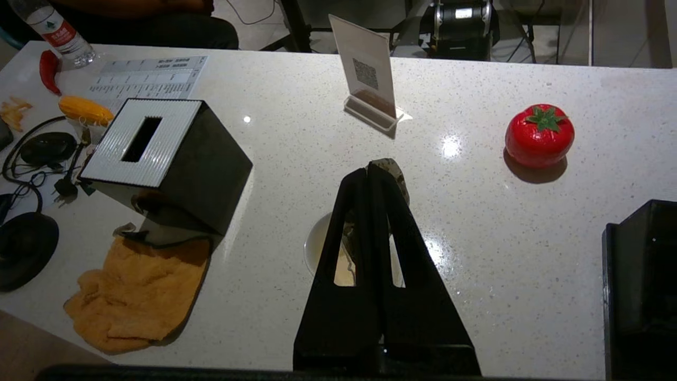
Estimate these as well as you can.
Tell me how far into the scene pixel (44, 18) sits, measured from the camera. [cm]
Around 73.0 cm
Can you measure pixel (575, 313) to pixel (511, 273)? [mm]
Around 73 mm
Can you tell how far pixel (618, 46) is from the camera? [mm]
Around 818 mm
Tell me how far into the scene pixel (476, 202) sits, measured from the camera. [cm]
Around 45.0 cm
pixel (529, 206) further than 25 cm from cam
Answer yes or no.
Yes
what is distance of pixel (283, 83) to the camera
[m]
Around 0.642 m
